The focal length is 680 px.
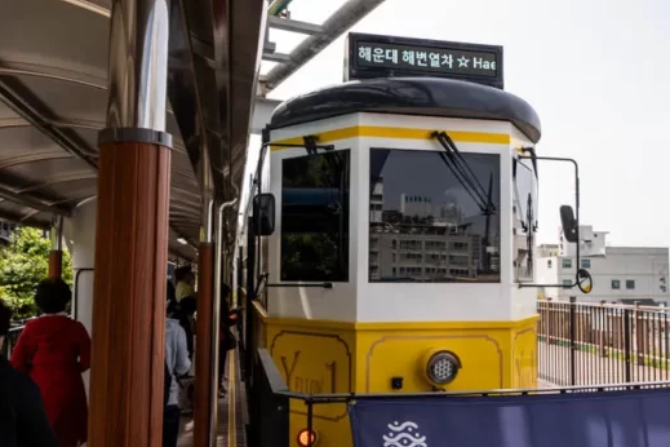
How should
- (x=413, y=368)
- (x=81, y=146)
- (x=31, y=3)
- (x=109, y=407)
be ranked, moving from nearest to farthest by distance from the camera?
(x=109, y=407)
(x=31, y=3)
(x=413, y=368)
(x=81, y=146)

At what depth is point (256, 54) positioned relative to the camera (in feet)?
9.73

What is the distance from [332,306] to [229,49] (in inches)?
98.4

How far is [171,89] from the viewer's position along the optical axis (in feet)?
11.8

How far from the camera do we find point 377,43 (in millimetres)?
5864

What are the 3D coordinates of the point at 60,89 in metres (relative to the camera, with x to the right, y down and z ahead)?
(-1.75, -0.85, 4.35)

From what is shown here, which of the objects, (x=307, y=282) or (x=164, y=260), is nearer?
(x=164, y=260)

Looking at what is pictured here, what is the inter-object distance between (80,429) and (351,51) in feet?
11.9

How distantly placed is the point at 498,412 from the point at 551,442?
246 millimetres

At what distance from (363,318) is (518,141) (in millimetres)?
1901

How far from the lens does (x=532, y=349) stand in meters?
5.66

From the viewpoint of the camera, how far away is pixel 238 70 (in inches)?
127

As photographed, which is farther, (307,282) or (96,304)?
(307,282)

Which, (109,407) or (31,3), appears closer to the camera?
(109,407)

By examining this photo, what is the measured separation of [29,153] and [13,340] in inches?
97.8

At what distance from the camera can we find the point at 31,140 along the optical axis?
5813mm

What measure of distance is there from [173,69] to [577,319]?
925cm

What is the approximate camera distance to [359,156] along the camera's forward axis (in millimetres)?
4966

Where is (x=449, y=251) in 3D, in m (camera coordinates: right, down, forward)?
(0.86, 0.21, 5.03)

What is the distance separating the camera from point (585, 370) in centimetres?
1062

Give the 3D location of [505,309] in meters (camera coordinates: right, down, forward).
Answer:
(1.28, 0.64, 5.05)

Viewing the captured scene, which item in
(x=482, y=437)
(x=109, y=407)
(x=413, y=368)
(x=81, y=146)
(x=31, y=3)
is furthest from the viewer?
(x=81, y=146)

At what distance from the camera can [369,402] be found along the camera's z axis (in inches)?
103
